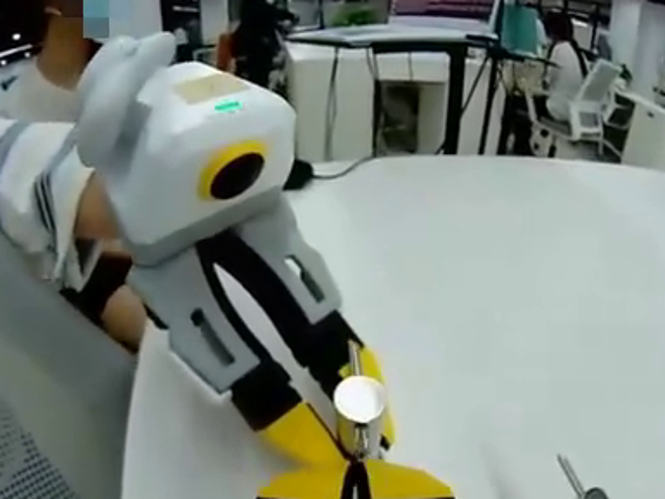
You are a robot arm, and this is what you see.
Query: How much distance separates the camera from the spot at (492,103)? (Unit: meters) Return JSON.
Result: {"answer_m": 1.768}
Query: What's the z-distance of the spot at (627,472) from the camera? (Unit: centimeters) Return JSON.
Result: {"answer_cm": 12.9}
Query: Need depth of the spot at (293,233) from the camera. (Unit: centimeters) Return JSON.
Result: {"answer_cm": 17.7}
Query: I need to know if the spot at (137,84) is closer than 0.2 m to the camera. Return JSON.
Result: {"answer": true}
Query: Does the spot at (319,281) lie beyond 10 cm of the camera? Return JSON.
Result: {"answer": true}
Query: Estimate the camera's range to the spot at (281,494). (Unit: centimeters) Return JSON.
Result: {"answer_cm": 7.7}
